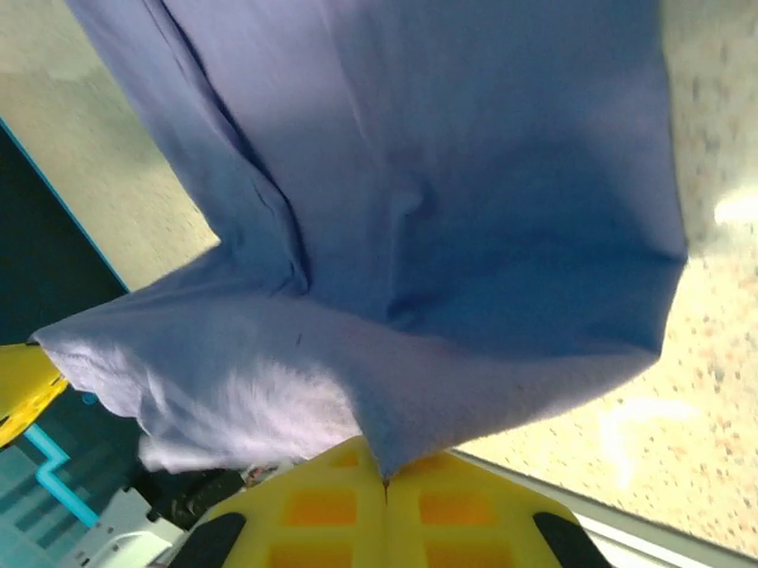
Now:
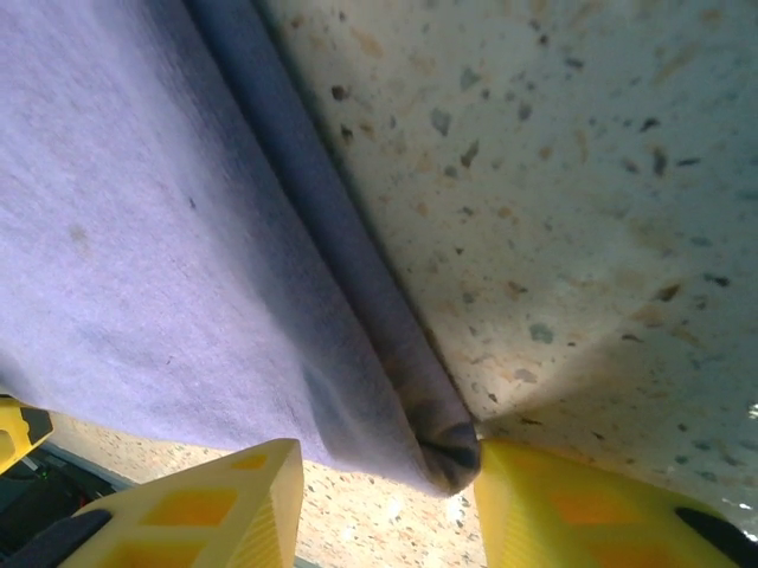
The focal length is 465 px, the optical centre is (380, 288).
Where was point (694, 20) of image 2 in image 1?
out of view
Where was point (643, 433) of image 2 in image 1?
out of view
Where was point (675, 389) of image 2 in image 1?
out of view
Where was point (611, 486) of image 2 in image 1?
on the gripper
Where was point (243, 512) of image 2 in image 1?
on the gripper
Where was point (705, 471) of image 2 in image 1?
out of view
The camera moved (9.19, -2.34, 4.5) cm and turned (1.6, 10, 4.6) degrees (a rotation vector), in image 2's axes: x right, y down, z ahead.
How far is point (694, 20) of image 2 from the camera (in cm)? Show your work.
Match in image 1: out of view, so can't triangulate
Depth ≈ 3.9 cm
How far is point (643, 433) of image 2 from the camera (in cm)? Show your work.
Match in image 1: out of view, so can't triangulate
Depth ≈ 7.0 cm
